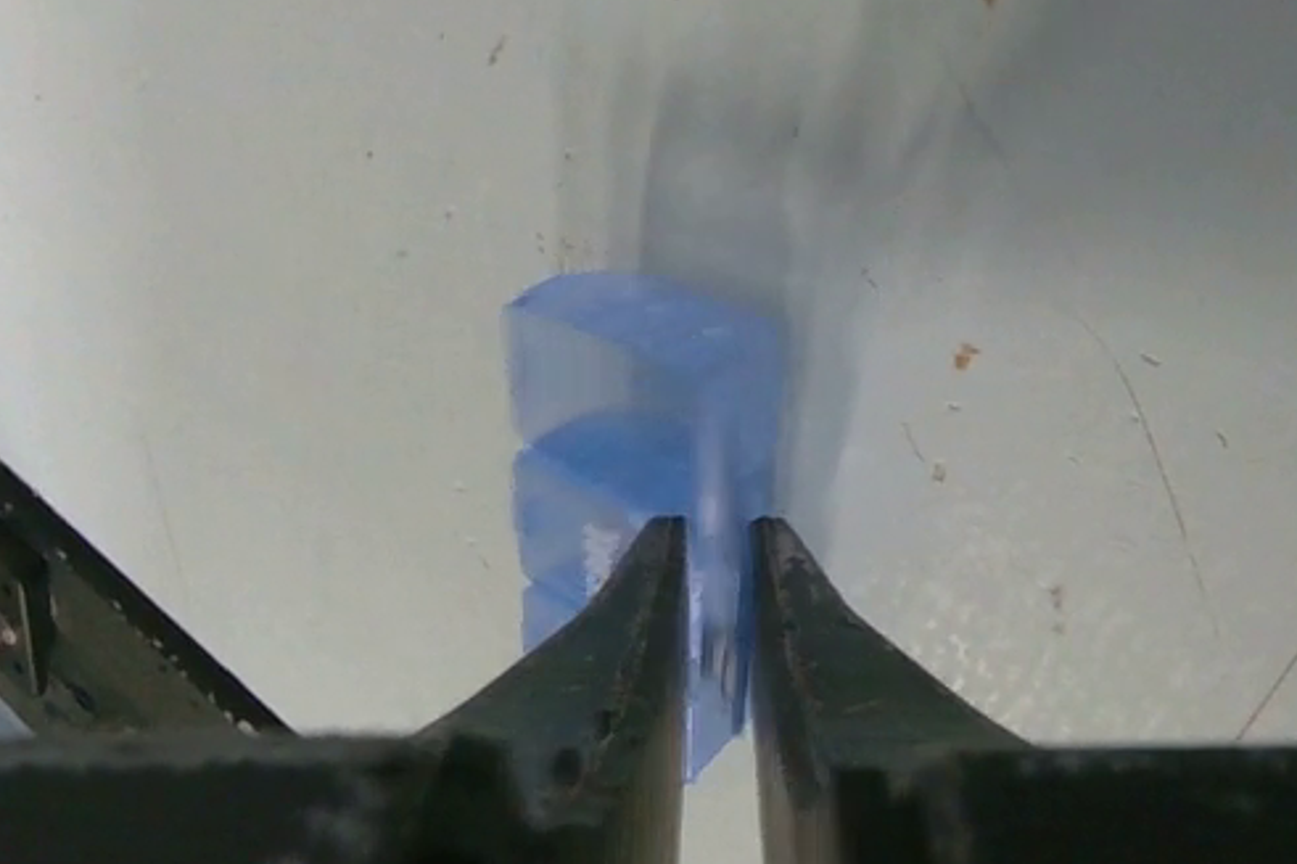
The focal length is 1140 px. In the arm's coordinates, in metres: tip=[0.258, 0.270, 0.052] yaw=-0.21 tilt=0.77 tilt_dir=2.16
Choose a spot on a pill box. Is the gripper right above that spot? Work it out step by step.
Pill box: at (632, 416)
Going straight down, the gripper lands at: (858, 441)
Error right in the picture ≈ -0.020 m
Error up in the picture ≈ 0.009 m
Picture right, in the arm's axes = (cos(yaw), sin(yaw)) = (cos(-0.21), sin(-0.21)) = (0.978, -0.208)
Picture up, in the arm's axes = (-sin(yaw), cos(yaw)) = (0.208, 0.978)
Move = error right × picture right + error up × picture up = -0.020 × (0.978, -0.208) + 0.009 × (0.208, 0.978) = (-0.018, 0.013) m
Target = tip + move = (0.258, 0.270) + (-0.018, 0.013) = (0.240, 0.283) m
Distance to move = √((-0.018)² + 0.013²) = 0.022 m
Lined up (within 0.02 m)? 0.022 ≥ 0.02, so no
